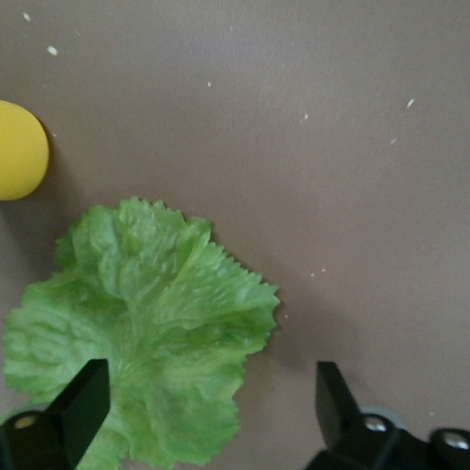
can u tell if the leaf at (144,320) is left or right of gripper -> Going by the photo, left.
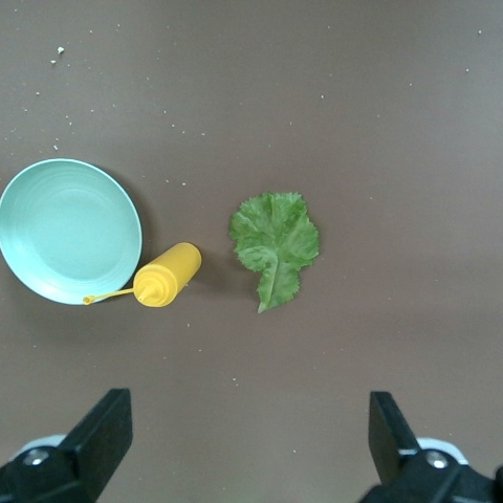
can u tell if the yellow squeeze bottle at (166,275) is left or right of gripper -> Going by the photo, left.
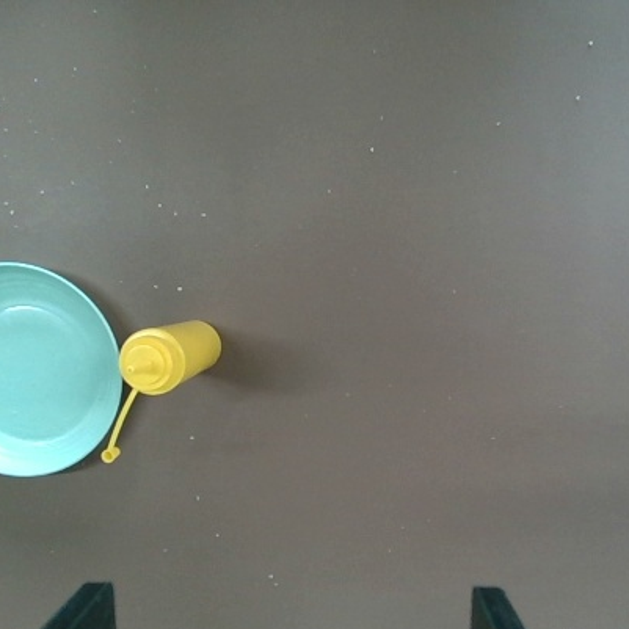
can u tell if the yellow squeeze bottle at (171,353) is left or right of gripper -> Going by the photo, left.
